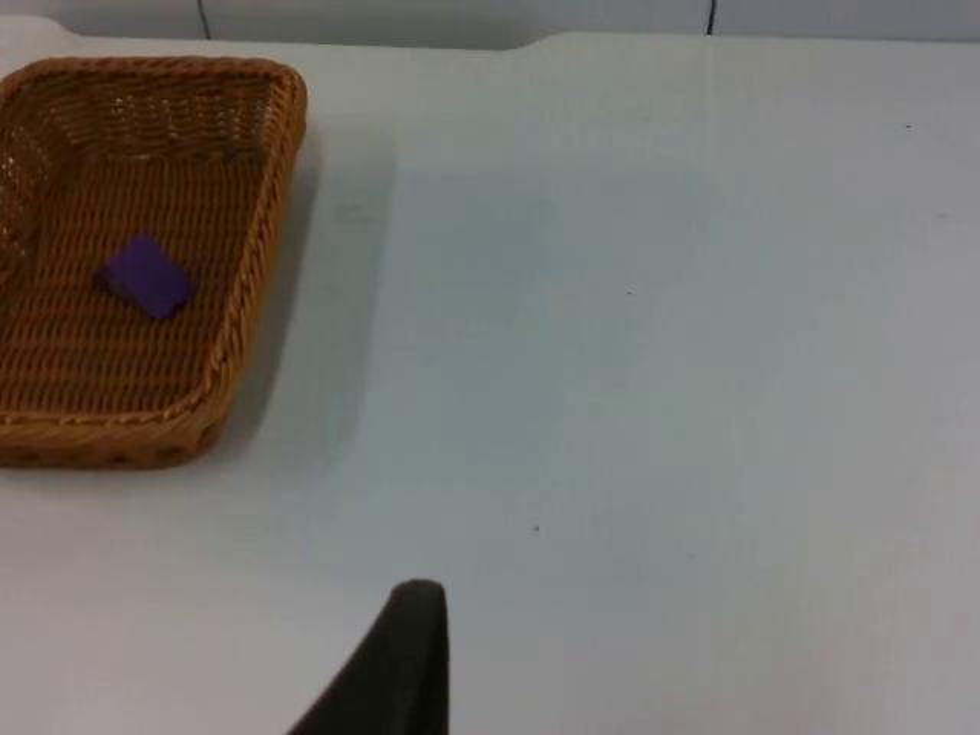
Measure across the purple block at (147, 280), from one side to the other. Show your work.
Actual span ≈ 3.2 cm
Edges: (126, 300), (169, 260)
Apparent span = sqrt((169 - 126)^2 + (300 - 260)^2) = 59 px
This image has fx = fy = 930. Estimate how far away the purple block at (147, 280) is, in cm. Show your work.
Distance = focal length * actual span / apparent span = 930 * 3.2 / 59 = 50.4 cm
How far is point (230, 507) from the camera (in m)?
0.455
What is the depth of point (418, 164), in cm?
62.8
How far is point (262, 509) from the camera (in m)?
0.454
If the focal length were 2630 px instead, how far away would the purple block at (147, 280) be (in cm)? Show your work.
Distance = focal length * actual span / apparent span = 2630 * 3.2 / 59 = 142.6 cm
